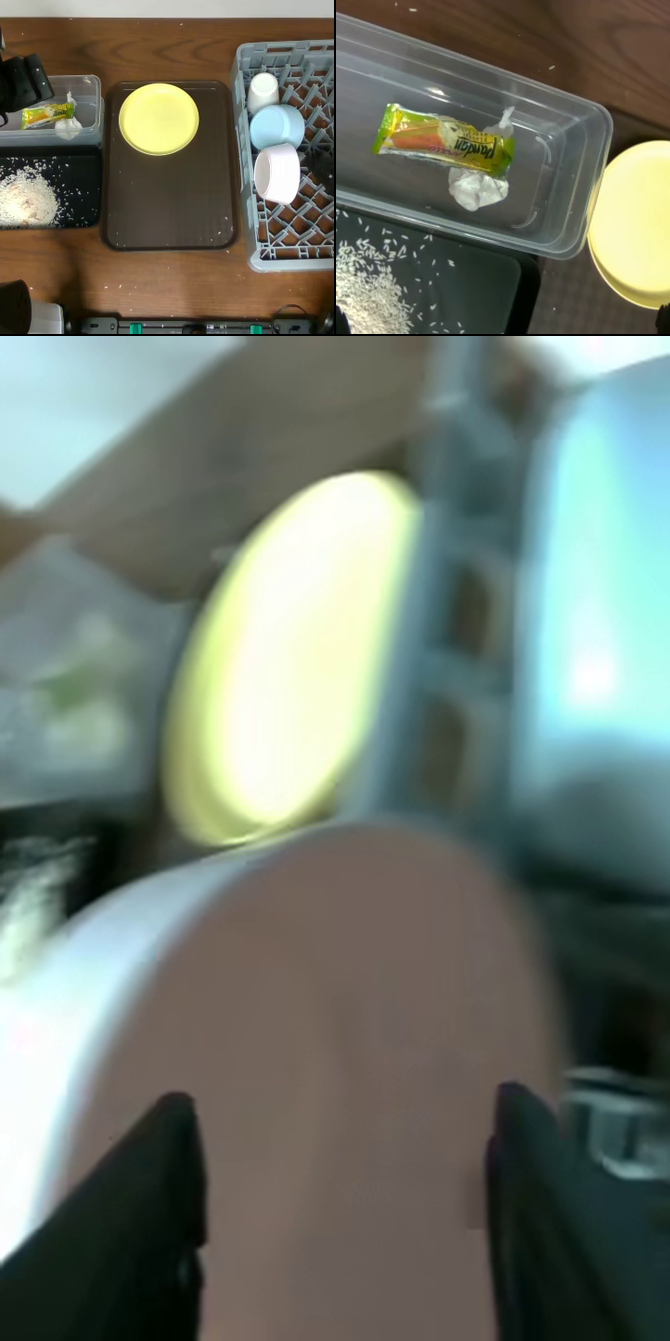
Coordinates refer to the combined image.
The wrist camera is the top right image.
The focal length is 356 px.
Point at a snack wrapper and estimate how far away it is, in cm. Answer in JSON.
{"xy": [445, 142], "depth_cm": 33.6}
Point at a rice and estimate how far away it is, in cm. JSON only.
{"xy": [356, 311], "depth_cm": 35.1}
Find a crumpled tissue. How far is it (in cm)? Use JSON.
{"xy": [478, 188], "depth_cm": 34.4}
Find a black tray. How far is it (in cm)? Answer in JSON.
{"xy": [509, 295], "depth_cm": 38.0}
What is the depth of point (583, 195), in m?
0.306
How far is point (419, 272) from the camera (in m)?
0.364
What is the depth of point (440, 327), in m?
0.366
